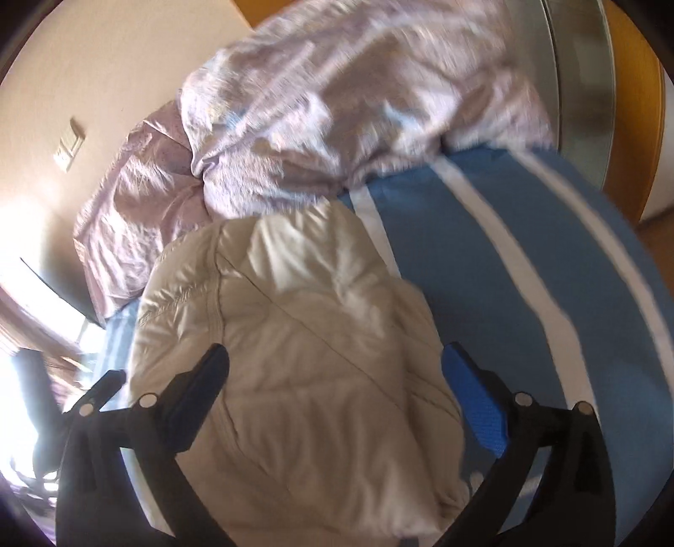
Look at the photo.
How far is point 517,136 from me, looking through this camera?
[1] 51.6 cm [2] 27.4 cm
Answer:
2
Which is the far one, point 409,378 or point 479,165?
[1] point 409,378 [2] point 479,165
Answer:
2
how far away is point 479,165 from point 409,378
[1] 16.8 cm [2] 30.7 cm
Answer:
2
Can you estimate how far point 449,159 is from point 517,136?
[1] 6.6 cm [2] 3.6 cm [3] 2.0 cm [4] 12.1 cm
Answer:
4
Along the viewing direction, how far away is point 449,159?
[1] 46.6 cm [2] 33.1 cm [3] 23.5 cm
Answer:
2
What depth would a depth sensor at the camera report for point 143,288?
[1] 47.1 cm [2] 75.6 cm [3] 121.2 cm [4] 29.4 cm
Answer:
1
